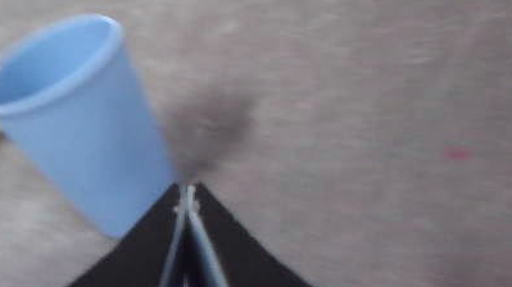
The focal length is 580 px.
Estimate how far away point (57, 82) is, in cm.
34.0
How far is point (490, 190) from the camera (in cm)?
25.9
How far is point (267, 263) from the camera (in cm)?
8.2
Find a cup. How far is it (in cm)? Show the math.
Location: (64, 95)
Opposite edges: (38, 168), (135, 76)
Size in pixels = sqrt((135 - 38)**2 + (168 - 76)**2) = 134 px
Actual size ~ 6.8 cm
Depth = focal length * actual size / size in pixels = 580 * 6.8 / 134 = 29.4 cm
